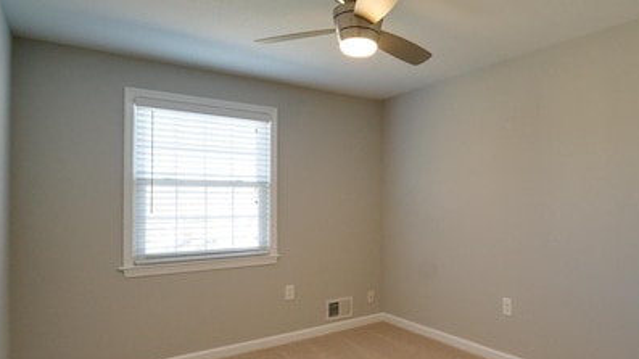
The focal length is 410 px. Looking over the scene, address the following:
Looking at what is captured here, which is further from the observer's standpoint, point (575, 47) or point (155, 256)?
point (155, 256)

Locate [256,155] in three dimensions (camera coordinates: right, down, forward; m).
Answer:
(-0.51, -0.20, 3.81)

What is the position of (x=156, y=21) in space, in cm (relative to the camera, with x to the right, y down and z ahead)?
(-94, -94, 273)

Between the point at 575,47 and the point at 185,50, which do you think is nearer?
the point at 575,47

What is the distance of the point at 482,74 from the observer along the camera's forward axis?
326cm

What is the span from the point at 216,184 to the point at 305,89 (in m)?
1.21

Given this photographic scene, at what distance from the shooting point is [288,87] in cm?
394

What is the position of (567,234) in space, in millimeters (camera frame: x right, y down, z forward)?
(1719, 378, 2556)

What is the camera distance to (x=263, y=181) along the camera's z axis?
382 centimetres

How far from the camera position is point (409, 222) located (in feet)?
13.1

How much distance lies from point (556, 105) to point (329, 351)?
2656 mm

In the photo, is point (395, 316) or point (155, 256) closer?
point (155, 256)

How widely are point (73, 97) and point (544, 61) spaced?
3324 mm

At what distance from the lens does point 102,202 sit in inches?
128

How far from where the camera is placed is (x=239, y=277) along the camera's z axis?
3639 mm

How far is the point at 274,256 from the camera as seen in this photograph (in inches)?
149

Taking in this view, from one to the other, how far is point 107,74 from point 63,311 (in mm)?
1672

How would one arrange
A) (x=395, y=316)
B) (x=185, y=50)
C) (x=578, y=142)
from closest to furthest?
(x=578, y=142) < (x=185, y=50) < (x=395, y=316)

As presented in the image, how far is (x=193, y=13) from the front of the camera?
259cm

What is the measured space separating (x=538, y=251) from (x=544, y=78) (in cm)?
127

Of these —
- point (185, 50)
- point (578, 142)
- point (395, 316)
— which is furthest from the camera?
point (395, 316)

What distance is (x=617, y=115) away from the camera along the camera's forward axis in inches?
91.3

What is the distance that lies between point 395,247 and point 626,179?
91.3 inches
